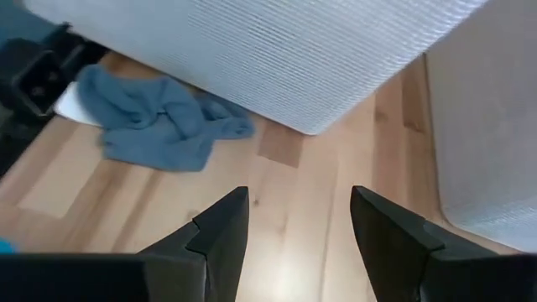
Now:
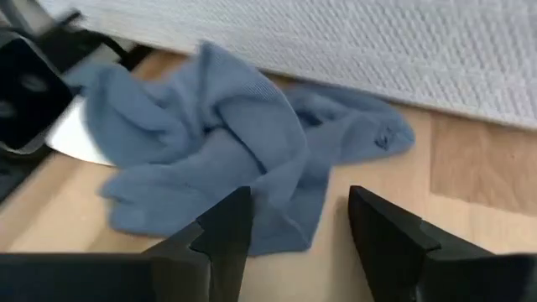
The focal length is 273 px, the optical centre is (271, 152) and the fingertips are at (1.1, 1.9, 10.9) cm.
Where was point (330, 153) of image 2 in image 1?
[215, 134]
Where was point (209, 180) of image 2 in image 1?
[158, 140]
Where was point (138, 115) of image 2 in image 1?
[119, 102]
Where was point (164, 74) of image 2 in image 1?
[122, 70]
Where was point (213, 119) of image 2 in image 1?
[161, 110]
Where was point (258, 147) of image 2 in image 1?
[183, 127]
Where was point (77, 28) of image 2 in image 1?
[67, 32]
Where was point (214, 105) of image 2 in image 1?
[164, 104]
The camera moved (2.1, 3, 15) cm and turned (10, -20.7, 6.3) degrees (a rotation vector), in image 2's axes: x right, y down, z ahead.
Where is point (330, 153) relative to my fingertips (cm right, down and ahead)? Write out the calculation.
Same point in image 1: (215, 134)
Lens distortion: small
Without the rotation = (215, 134) rotated by (-10, 20.7, -6.3) degrees = (316, 183)
Disparity in y = 183 − 153 = 30 px
Pixels from centre = 183 − 152 = 31 px
Depth = (focal length × move down − pixels from centre × move ahead) ÷ disparity = (273 × 3 − 31 × 15) ÷ 30 = (819 − 465) ÷ 30 = 354 ÷ 30 = 11.8 cm
Right of the camera = (x − centre x) × depth ÷ focal length = (330 − 271) × 11.8 ÷ 273 = 2.6 cm
Down from the camera = (y − centre y) × depth ÷ focal length = (153 − 152) × 11.8 ÷ 273 = 0.0 cm
Offset = (right, down, depth) − fingertips = (2.6, 0.0, 11.8) − (1.1, 1.9, 10.9) = (1.5, -1.9, 0.9) cm
Is that point where the fingertips would close? maybe
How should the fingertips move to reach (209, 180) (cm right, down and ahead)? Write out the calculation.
Same point in image 1: (158, 140)
Lens distortion: small
Without the rotation = (158, 140) rotated by (-10, 20.7, -6.3) degrees = (264, 194)
Disparity in x = 264 − 209 = 55 px
Pixels from centre = 264 − 271 = -7 px
Depth = (focal length × move right − pixels from centre × move ahead) ÷ disparity = (273 × 2.1 − (-7) × 15) ÷ 55 = (573.3 − (-105)) ÷ 55 = 678.3 ÷ 55 = 12.3 cm
Right of the camera = (x − centre x) × depth ÷ focal length = (209 − 271) × 12.3 ÷ 273 = -2.8 cm
Down from the camera = (y − centre y) × depth ÷ focal length = (180 − 152) × 12.3 ÷ 273 = 1.3 cm
Offset = (right, down, depth) − fingertips = (-2.8, 1.3, 12.3) − (1.1, 1.9, 10.9) = (-3.9, -0.6, 1.4) cm
Is that point where the fingertips would close? maybe
